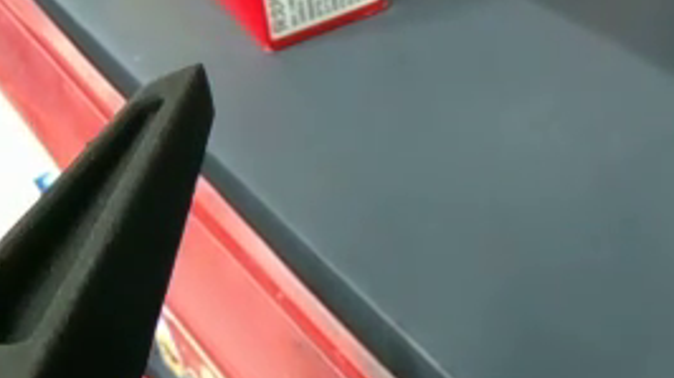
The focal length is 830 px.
<question>Depth reading at the spot at (97, 62)?</question>
<answer>12.8 inches.</answer>
<question>Estimate how far from the lens the spot at (307, 133) is.</question>
<answer>10.9 inches.</answer>
<question>i need the depth for the shelf at (629, 227)</question>
<answer>9.3 inches.</answer>
